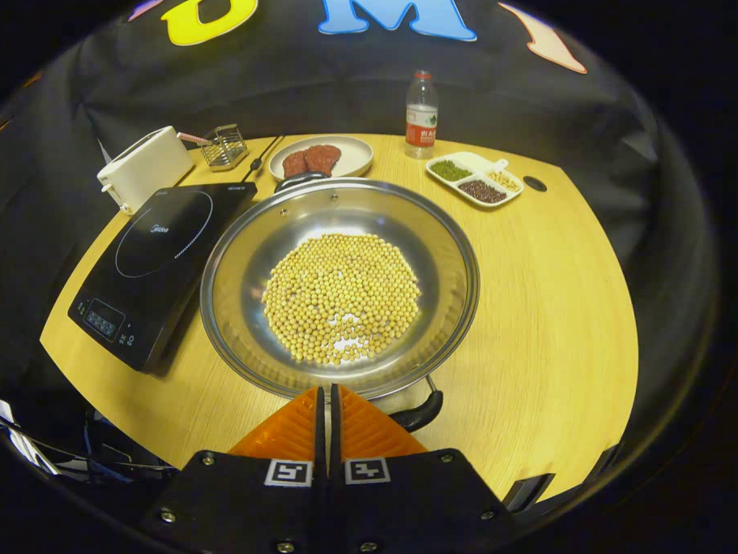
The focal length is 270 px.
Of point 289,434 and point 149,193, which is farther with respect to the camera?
point 149,193

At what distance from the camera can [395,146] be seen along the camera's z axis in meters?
0.532

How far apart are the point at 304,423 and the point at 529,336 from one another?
0.273 m

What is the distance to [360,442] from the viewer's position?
85mm

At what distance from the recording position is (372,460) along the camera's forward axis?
2.62 inches

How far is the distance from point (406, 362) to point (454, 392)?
71mm

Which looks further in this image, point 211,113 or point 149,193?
point 211,113

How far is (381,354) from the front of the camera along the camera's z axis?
0.235 meters

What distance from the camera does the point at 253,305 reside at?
25.2cm

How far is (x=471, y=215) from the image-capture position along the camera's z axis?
1.255 ft

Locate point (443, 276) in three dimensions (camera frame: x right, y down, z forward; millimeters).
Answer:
(76, -1, 257)

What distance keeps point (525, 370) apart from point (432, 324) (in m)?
0.134

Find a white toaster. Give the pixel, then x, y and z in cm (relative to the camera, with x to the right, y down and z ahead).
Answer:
[142,176], at (-46.0, -25.2, 35.2)

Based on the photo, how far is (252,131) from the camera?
0.566 metres

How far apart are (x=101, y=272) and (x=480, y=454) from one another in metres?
0.568

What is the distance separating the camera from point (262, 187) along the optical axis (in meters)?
0.449

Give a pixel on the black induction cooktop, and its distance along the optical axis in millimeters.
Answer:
[159, 259], 262 millimeters

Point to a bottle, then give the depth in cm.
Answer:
(421, 113), 39.6 cm

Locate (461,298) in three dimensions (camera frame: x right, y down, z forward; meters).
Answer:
(0.084, 0.021, 0.225)

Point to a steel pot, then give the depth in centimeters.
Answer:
(252,252), 26.8 centimeters

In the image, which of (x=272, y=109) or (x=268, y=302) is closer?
(x=268, y=302)

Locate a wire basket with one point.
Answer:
[225,144]
